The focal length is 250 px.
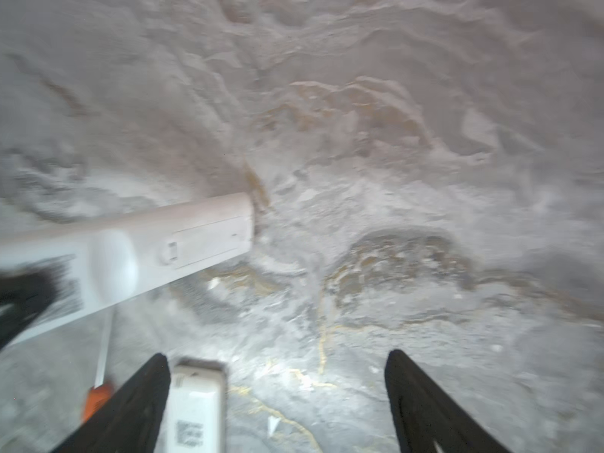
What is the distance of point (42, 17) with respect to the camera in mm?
235

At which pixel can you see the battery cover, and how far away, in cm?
[204,242], 17.2 cm

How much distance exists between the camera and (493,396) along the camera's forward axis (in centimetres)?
22.1

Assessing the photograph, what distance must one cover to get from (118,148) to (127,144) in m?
0.01

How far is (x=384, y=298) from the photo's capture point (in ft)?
0.73

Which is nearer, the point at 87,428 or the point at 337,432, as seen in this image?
the point at 87,428

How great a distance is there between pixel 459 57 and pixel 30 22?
16.64 inches

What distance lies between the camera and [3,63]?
9.42 inches

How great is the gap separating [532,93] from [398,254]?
0.15 m

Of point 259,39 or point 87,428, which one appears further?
point 259,39

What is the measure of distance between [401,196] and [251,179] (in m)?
0.13

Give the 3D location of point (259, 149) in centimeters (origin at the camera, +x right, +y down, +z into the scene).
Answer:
(-4.0, -6.5, 22.6)

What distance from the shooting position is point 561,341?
217mm

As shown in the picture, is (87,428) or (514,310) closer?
(87,428)

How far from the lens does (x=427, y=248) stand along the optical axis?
220mm

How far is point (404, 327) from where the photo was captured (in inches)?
8.77

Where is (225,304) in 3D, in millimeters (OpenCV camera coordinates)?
(-72, 68, 230)

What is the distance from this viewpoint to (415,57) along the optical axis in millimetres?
217
